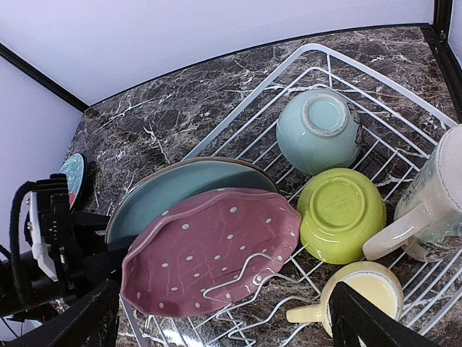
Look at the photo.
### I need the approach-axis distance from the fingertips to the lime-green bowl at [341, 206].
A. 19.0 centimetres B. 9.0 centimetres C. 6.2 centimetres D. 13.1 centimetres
D.

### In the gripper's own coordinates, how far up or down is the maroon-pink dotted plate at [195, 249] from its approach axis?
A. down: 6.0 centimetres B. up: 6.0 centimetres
A.

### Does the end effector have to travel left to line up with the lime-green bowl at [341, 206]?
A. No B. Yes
A.

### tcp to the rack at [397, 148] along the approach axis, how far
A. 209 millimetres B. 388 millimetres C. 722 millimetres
A.

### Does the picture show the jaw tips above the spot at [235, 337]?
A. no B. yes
B.

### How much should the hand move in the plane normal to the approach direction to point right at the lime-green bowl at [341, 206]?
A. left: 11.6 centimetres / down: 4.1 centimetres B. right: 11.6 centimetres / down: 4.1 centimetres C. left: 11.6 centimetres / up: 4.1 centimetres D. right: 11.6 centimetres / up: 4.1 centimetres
B.

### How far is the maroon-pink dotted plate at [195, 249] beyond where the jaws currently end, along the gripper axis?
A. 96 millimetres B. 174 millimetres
A.

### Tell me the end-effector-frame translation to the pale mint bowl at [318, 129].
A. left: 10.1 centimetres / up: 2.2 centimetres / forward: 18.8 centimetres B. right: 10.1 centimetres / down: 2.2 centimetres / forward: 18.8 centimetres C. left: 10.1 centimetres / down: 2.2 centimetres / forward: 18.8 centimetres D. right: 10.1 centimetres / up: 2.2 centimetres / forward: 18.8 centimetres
D.

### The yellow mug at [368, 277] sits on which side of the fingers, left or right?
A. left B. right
B.

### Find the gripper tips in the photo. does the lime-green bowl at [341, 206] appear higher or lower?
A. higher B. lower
A.

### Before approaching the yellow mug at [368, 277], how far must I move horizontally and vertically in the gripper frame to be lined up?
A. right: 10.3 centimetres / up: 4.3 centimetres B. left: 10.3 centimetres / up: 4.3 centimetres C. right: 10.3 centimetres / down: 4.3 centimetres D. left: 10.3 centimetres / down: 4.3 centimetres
C.

